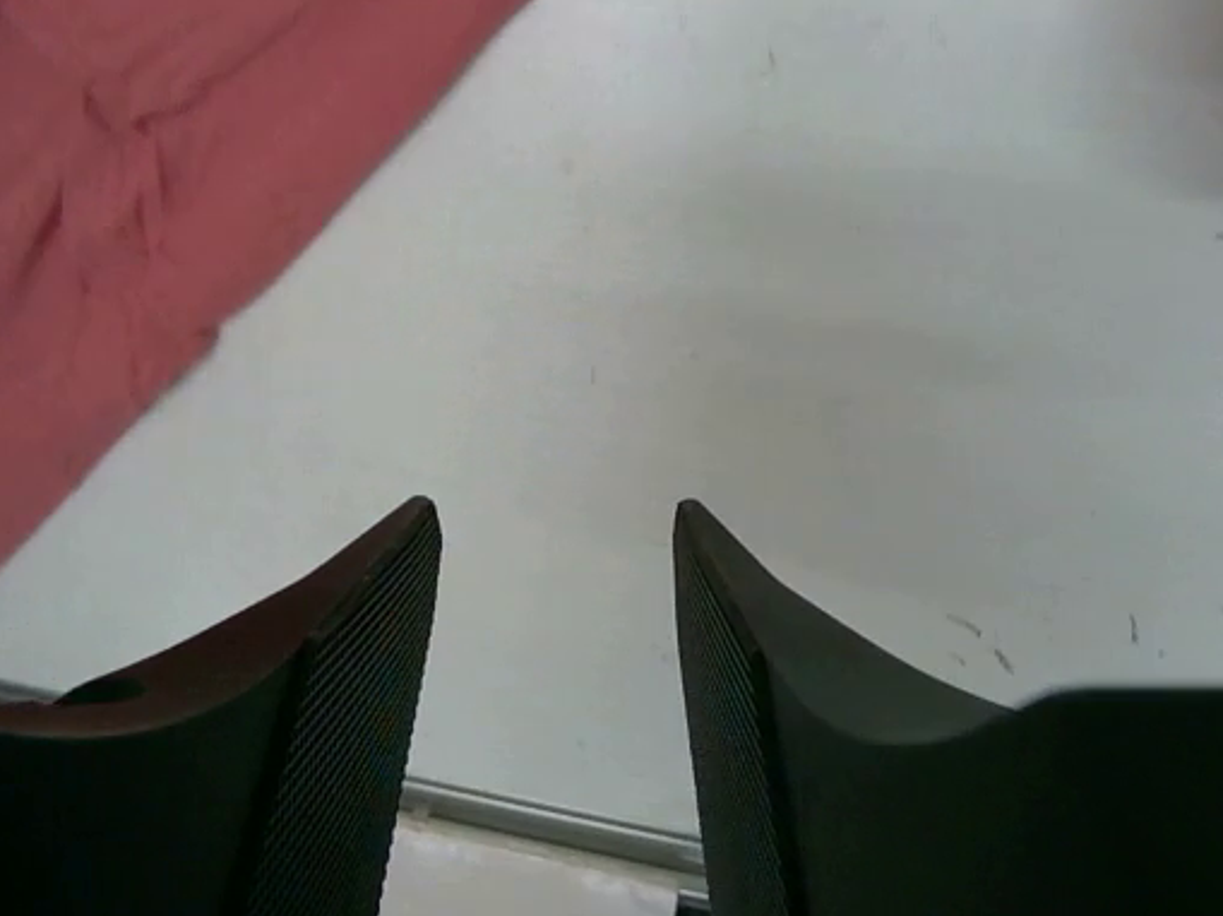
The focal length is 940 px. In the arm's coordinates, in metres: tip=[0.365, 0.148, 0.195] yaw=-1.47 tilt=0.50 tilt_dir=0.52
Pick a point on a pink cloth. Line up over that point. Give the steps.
Pink cloth: pixel (123, 49)
Going straight down, the gripper lands at: (693, 240)
Gap right in the image: about -0.199 m
Gap up in the image: about 0.056 m
Image right, in the arm's axes = (cos(yaw), sin(yaw)) = (cos(-1.47), sin(-1.47)) = (0.101, -0.995)
Image up, in the arm's axes = (-sin(yaw), cos(yaw)) = (0.995, 0.101)
Move = gap right * image right + gap up * image up = -0.199 * (0.101, -0.995) + 0.056 * (0.995, 0.101) = (0.036, 0.204) m
Target = tip + move = (0.365, 0.148) + (0.036, 0.204) = (0.401, 0.352) m
Distance to move = sqrt(0.036^2 + 0.204^2) = 0.207 m
Lined up before moving (within 0.02 m)? 0.207 >= 0.02, so no
